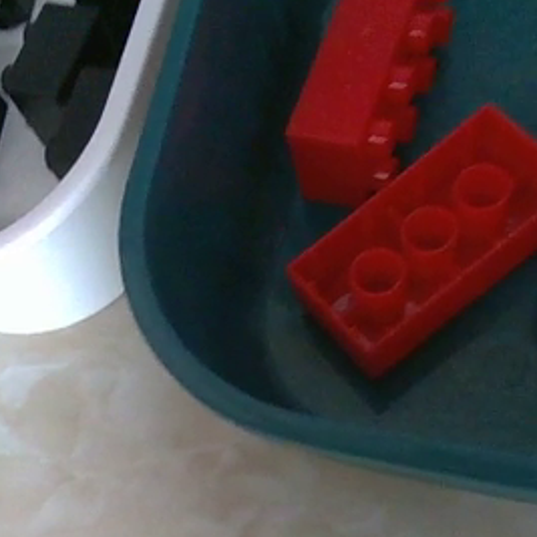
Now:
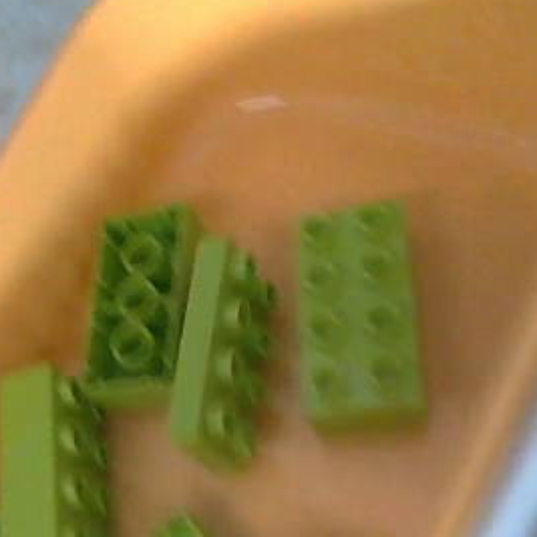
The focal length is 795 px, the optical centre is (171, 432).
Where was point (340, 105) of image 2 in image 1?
out of view
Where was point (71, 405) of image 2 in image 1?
out of view
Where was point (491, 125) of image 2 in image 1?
out of view
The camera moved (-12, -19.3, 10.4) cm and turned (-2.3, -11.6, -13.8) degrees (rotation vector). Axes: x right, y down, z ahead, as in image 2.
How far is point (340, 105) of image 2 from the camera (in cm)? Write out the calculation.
Same point in image 1: out of view, so can't triangulate
Depth ~ 26.0 cm
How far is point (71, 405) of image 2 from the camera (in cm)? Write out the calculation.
Same point in image 1: out of view, so can't triangulate
Depth ~ 24.2 cm
